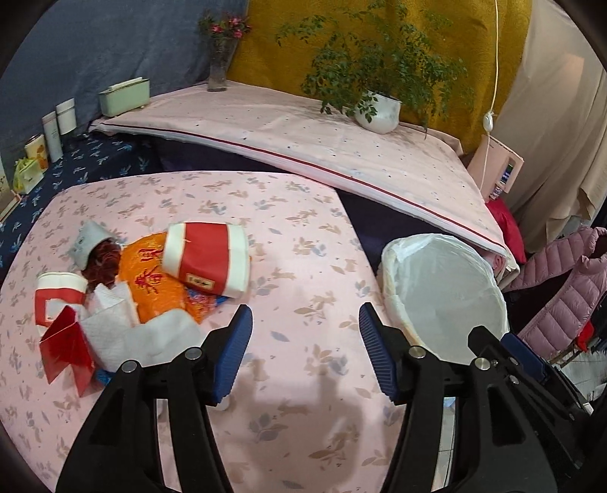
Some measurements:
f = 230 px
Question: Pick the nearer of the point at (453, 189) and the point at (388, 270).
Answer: the point at (388, 270)

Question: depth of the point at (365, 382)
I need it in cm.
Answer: ~20.1 centimeters

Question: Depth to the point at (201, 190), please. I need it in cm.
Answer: ~36.6 centimeters

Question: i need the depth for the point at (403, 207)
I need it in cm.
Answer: ~41.7 centimeters

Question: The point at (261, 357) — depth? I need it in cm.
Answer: ~20.5 centimeters

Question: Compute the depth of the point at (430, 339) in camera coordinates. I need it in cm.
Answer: ~42.5 centimeters

